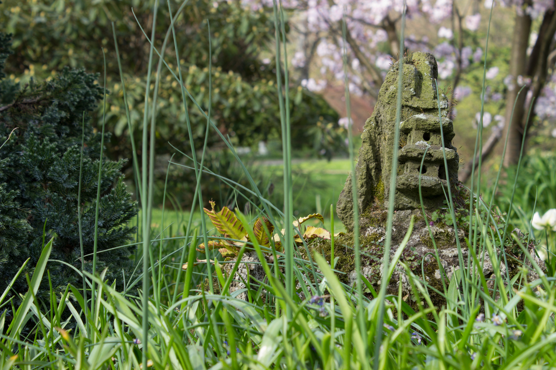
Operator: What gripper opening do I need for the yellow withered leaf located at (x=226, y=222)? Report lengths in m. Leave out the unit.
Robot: 0.048
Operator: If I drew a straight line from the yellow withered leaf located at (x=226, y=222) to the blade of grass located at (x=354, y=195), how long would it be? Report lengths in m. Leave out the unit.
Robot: 0.470
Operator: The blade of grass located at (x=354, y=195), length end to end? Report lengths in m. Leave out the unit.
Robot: 0.404
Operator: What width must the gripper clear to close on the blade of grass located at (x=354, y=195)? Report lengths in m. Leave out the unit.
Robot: 0.007
